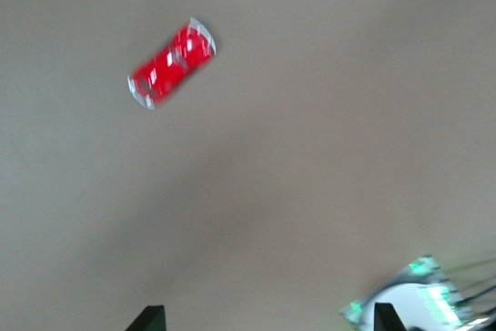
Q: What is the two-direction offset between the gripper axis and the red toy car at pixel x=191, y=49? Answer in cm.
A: Shift 11.5 centimeters left and 19.3 centimeters up.
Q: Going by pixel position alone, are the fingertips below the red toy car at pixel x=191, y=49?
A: Yes.
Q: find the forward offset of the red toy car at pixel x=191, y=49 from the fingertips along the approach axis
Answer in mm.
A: Approximately 282 millimeters.
